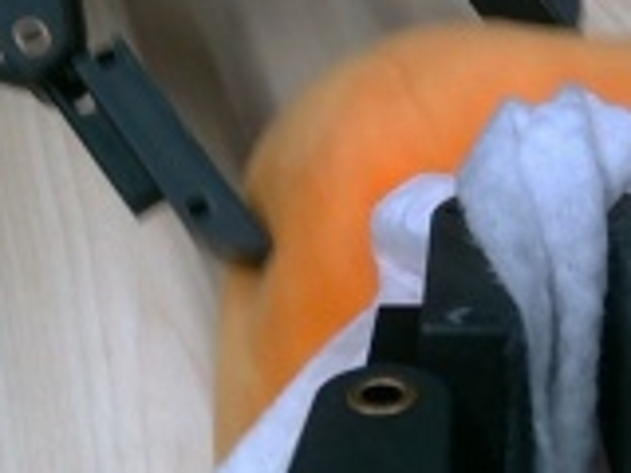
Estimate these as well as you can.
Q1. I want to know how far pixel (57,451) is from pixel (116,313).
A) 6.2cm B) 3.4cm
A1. B

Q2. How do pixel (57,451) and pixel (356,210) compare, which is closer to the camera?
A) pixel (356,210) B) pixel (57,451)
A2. A

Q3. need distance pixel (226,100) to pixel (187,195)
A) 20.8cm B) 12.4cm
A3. B

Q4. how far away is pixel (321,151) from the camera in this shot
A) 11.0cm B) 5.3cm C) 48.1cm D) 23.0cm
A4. A

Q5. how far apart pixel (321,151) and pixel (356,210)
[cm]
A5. 1.1cm

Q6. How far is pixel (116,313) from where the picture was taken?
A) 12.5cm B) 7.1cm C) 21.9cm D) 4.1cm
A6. C

